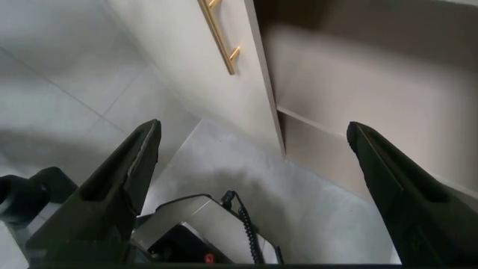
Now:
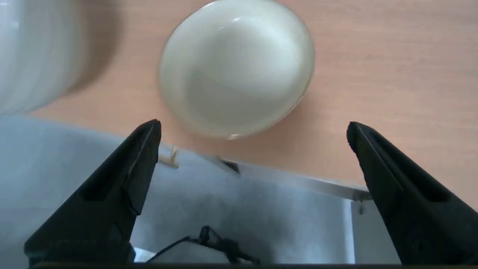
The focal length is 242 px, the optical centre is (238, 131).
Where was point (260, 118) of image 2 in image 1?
out of view
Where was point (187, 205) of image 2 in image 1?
[220, 170]
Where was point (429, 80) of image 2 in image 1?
out of view
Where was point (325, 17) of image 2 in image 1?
out of view
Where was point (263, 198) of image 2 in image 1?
[302, 188]
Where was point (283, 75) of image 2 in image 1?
out of view
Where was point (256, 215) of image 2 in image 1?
[289, 204]
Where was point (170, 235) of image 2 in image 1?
[194, 193]
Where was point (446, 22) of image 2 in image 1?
out of view
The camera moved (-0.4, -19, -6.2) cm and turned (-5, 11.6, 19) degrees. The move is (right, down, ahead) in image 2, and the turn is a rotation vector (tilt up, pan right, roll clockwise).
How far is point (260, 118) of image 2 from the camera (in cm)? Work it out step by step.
Same point in image 1: out of view, so can't triangulate
Estimated depth ≈ 22.4 cm
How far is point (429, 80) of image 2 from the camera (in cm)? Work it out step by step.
Same point in image 1: out of view, so can't triangulate
Estimated depth ≈ 21.1 cm
